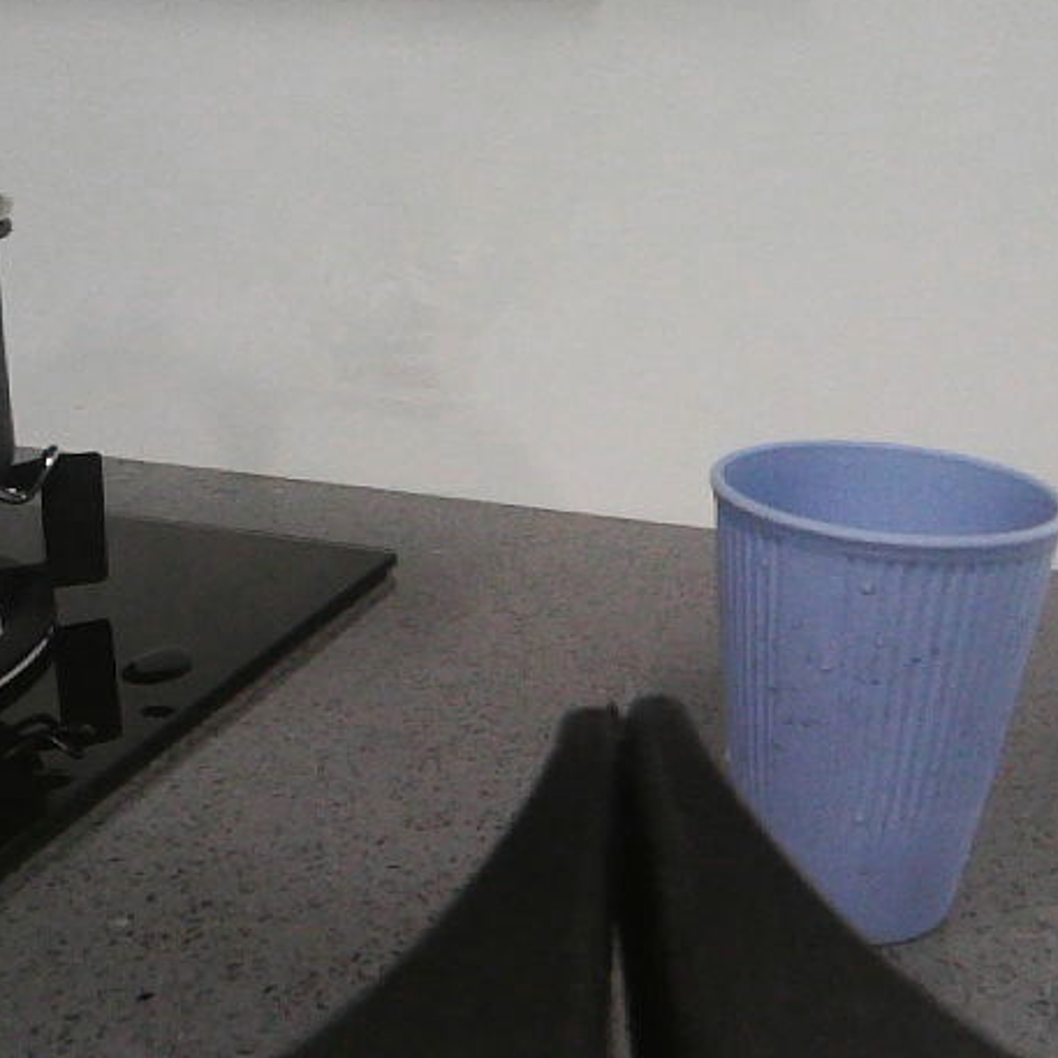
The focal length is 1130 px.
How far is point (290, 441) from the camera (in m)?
0.608
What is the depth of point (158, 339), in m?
0.608
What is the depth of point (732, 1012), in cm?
6.4
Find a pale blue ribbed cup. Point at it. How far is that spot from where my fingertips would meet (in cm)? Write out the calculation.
Where the fingertips would meet: pixel (640, 785), depth ~ 11.7 cm
Pale blue ribbed cup: pixel (885, 570), depth ~ 23.4 cm
Ahead = object depth - fingertip depth = 23.4 - 11.7 = 11.7 cm
Right of the fingertips ~ 5.1 cm
Down from the fingertips ~ -1.3 cm
Total distance = sqrt(ahead**2 + right**2 + down**2) = sqrt(11.7**2 + 5.1**2 + (-1.3)**2) = 12.8 cm
